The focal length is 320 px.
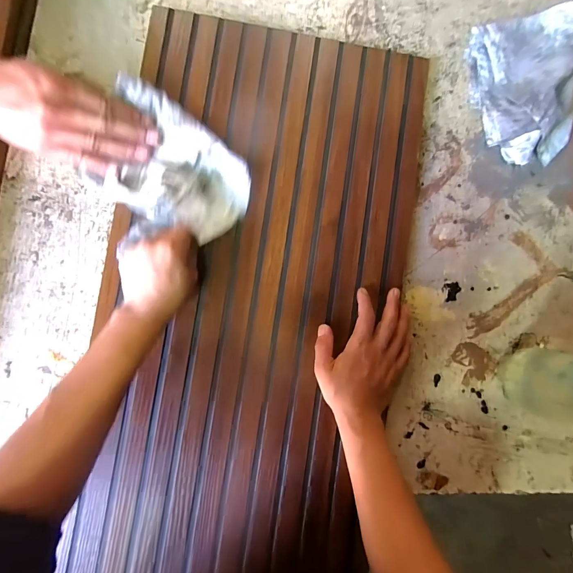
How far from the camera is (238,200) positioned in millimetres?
409

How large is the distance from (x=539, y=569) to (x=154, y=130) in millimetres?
1977

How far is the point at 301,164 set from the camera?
1.378ft

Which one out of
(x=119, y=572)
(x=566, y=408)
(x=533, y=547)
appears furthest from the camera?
(x=533, y=547)

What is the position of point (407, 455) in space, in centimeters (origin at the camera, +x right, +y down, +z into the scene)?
(15.7, 22.0, 38.9)

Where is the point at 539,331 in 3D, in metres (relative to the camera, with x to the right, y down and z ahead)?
(0.344, 0.063, 0.408)

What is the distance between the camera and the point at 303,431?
1.241 feet

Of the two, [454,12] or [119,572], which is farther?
[454,12]

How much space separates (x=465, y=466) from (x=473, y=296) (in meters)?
0.223

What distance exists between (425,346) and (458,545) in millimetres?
1400

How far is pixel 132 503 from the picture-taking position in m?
0.368

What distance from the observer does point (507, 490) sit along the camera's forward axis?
383mm

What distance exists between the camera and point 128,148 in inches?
15.88

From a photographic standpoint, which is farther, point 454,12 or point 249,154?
point 454,12

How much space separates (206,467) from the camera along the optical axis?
372 mm

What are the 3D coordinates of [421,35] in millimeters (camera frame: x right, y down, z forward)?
(192, -351, 461)

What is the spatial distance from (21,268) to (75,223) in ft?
0.275

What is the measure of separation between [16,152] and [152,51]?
0.707ft

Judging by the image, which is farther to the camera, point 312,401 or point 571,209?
point 571,209

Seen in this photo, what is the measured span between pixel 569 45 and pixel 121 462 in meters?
0.785

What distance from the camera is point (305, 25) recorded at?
0.462 metres

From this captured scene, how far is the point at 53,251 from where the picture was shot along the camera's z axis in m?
0.418

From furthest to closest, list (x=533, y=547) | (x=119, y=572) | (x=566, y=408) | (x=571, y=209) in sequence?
(x=533, y=547) > (x=571, y=209) > (x=119, y=572) > (x=566, y=408)
